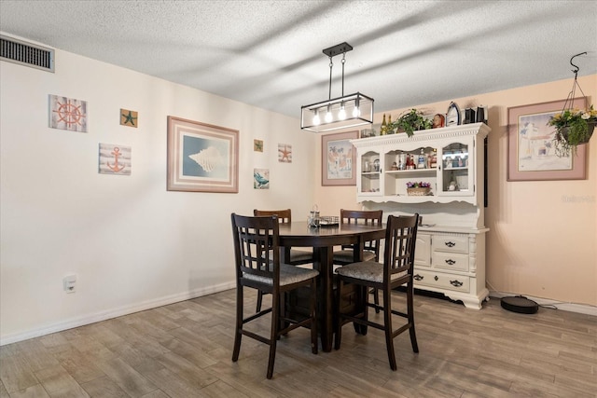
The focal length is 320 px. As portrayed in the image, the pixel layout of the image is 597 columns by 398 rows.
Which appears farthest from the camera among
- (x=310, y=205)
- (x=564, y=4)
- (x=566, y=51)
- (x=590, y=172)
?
(x=310, y=205)

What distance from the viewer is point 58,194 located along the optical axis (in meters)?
2.63

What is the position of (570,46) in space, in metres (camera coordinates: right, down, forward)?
(2.10, -1.18, 2.50)

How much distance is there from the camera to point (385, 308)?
2039 mm

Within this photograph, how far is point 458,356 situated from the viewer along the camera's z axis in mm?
2209

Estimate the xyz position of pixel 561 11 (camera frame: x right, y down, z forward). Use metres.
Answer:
(1.67, -1.20, 2.06)

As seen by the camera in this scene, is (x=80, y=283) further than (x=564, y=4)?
Yes

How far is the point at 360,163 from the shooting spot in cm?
425

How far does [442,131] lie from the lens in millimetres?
3525

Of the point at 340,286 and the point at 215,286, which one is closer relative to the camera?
the point at 340,286

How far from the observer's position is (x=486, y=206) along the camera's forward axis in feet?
12.0

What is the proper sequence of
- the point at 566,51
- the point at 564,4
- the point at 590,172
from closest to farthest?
the point at 564,4 → the point at 566,51 → the point at 590,172

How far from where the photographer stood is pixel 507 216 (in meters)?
3.53

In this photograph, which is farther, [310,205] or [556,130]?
[310,205]

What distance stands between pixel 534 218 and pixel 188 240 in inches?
144

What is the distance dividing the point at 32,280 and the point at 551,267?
469 cm

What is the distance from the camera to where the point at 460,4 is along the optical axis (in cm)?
200

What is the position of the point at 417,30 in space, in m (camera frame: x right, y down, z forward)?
(0.85, -1.21, 2.31)

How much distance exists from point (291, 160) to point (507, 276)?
9.87 ft

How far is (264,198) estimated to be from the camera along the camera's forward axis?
4.33 meters

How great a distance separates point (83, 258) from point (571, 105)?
474cm

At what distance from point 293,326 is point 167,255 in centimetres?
184

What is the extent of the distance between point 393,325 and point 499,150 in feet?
7.53
